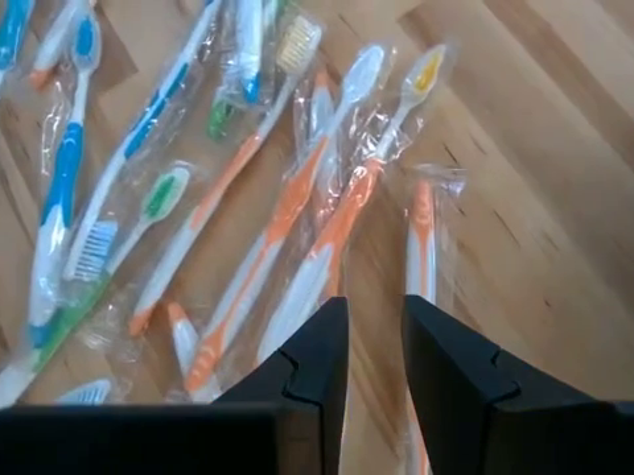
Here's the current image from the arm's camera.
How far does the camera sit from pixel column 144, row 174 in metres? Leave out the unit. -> 0.225
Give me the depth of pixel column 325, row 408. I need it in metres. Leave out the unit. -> 0.061
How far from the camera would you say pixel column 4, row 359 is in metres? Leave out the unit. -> 0.231
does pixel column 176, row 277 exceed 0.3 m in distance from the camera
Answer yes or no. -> No
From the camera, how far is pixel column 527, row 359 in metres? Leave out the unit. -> 0.184
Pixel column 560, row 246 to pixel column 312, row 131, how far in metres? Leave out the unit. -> 0.130
